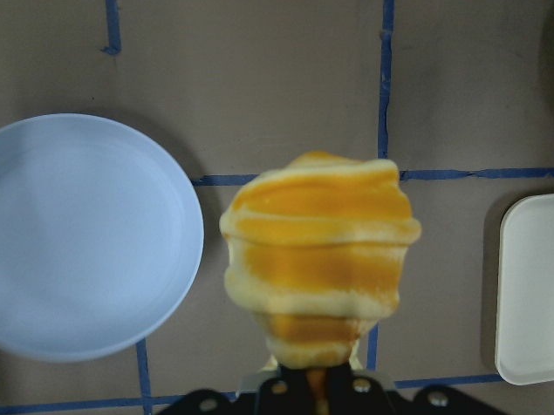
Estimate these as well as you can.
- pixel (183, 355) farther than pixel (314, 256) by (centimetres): 30
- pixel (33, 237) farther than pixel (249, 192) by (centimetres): 25
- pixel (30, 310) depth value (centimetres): 39
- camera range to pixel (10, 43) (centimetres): 34
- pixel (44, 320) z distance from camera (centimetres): 39
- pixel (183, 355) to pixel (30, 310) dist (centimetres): 15
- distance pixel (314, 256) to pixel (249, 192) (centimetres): 3
